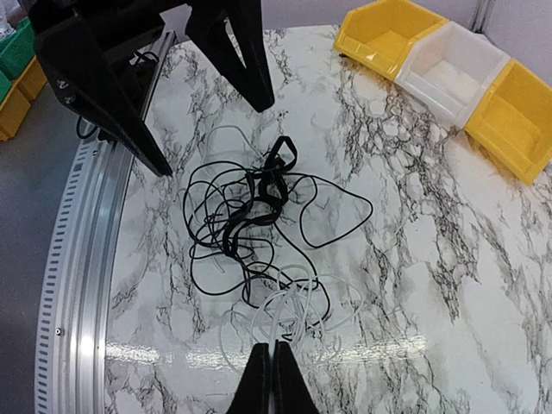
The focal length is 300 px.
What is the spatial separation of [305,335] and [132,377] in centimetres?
19.4

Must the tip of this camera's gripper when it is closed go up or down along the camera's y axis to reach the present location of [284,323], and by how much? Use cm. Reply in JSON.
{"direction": "down", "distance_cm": 6.5}

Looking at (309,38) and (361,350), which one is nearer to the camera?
(361,350)

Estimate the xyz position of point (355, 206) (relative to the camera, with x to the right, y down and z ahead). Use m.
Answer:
(0.098, 0.002, 0.327)

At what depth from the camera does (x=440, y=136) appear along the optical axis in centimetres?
35.9

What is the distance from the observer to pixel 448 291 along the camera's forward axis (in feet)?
0.881

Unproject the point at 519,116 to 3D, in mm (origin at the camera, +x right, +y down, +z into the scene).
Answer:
(421, -149, 360)

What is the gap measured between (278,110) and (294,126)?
0.128 feet

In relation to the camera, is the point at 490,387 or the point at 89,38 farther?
the point at 490,387

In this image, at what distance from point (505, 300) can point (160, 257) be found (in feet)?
1.322

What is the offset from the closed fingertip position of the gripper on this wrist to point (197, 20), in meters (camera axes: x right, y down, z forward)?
(-0.042, -0.158, 0.052)

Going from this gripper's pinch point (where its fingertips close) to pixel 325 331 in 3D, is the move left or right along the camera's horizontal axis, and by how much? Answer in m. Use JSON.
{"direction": "right", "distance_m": 0.054}

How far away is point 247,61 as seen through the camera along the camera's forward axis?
0.140 metres

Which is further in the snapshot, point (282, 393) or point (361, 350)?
point (361, 350)

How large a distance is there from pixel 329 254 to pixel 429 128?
236mm

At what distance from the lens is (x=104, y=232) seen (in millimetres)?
351

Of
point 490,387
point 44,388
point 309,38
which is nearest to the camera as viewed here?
point 490,387

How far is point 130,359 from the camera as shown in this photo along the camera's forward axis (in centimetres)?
27.2

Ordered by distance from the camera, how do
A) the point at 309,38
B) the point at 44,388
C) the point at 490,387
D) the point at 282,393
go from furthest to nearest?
1. the point at 309,38
2. the point at 44,388
3. the point at 490,387
4. the point at 282,393

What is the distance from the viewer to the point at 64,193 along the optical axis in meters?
0.393

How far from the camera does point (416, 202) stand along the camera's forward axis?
321 mm

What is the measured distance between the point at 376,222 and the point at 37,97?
0.796 meters

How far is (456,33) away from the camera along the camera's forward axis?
1.227 ft

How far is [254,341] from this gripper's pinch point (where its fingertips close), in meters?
0.197

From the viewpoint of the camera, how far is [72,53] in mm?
82

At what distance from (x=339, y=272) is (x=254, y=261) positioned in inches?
3.55

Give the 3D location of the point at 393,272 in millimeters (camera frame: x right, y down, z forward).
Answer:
(130, 70, 288)
